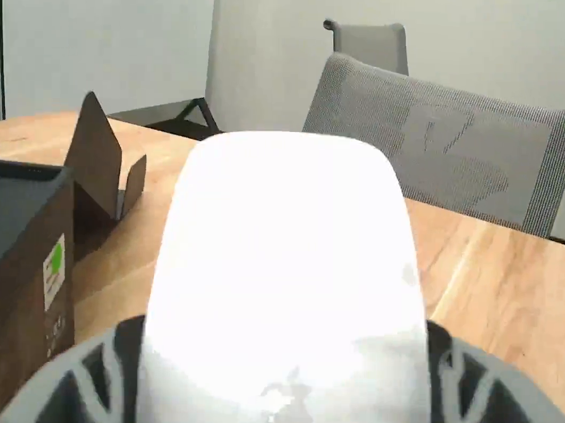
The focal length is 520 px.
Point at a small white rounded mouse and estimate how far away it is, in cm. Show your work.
Pixel: (283, 363)
Edges: (143, 342), (426, 357)
Span in the image = sqrt((426 - 143)^2 + (357 - 342)^2) = 283 px
Actual span: about 5.6 cm
Depth = focal length * actual span / span in the image = 520 * 5.6 / 283 = 10.3 cm
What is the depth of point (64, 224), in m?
0.311
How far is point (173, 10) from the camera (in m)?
2.473
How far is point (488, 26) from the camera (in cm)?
223.9
